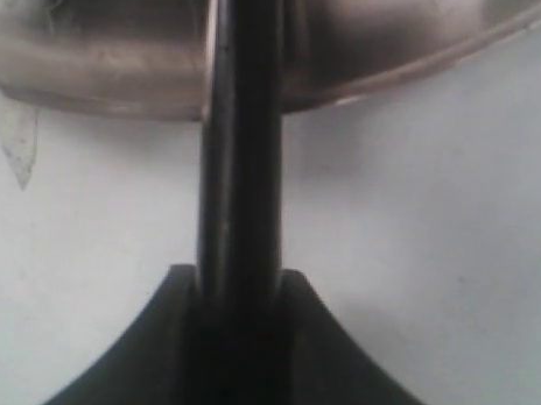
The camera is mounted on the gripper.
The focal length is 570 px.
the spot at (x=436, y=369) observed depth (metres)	0.136
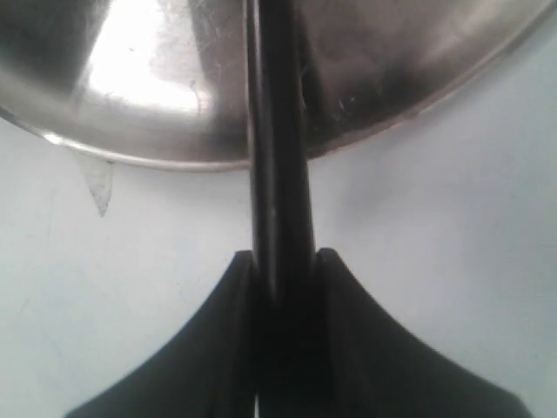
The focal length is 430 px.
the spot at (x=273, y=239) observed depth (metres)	0.098
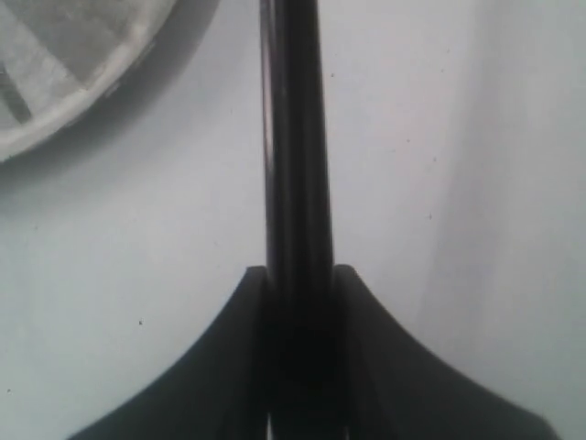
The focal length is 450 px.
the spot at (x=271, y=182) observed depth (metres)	0.105
